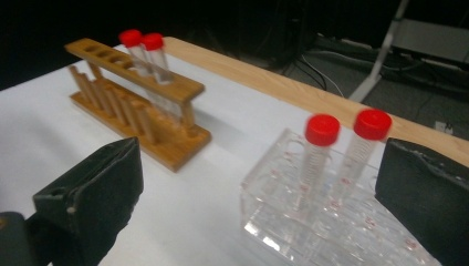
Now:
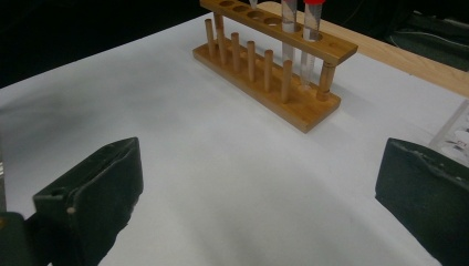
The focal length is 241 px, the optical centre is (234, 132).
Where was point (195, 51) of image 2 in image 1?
[71, 97]
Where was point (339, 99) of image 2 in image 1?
[208, 133]
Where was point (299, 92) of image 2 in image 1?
[171, 131]
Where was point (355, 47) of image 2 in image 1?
[201, 86]
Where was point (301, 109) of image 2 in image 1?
[170, 148]
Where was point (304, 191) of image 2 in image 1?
[165, 237]
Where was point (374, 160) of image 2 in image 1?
[237, 190]
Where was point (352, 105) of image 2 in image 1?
[224, 137]
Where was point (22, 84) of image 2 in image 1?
out of view
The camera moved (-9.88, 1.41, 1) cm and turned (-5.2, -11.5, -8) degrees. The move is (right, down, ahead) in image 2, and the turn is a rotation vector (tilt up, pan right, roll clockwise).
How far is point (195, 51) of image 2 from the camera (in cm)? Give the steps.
Same point in image 1: (71, 97)
Lens distortion: small
With the camera's turn undone = (71, 97) rotated by (5.2, 11.5, 8) degrees = (138, 62)
Shift in x = 138 - 195 = -57 px
Pixels from centre = 138 - 234 = -96 px
Depth = (focal length * move right - pixels from centre * move ahead) / shift = (241 * (-9.88) - (-96) * 1) / (-57) = (-2381.08 - (-96)) / (-57) = -2285.08 / (-57) = 40.1 cm
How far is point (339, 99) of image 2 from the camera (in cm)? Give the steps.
Same point in image 1: (208, 133)
Lens distortion: small
With the camera's turn undone = (208, 133) rotated by (5.2, 11.5, 8) degrees = (258, 111)
Shift in x = 258 - 339 = -81 px
Pixels from centre = 258 - 234 = 24 px
Depth = (focal length * move right - pixels from centre * move ahead) / shift = (241 * (-9.88) - 24 * 1) / (-81) = (-2381.08 - 24) / (-81) = -2405.08 / (-81) = 29.7 cm
